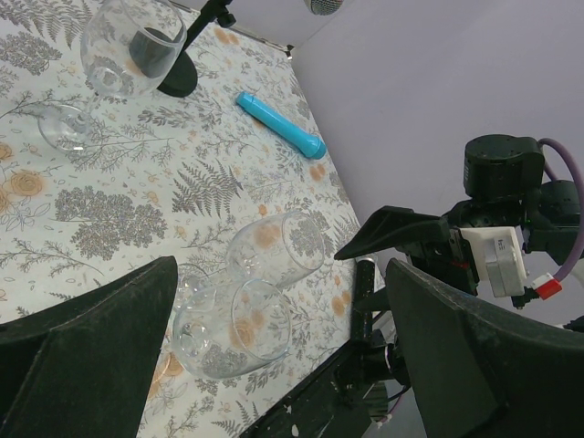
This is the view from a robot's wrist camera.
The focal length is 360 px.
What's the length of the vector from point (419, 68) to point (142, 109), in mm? Roughly 635 millimeters.
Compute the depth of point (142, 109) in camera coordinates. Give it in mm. Roughly 518 millimeters.
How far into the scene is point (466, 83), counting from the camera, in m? Roughly 0.771 meters.
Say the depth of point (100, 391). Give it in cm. Roughly 8.9 centimeters.
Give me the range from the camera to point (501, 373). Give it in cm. Roughly 7.1 centimeters.
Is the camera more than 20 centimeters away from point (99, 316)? Nope.
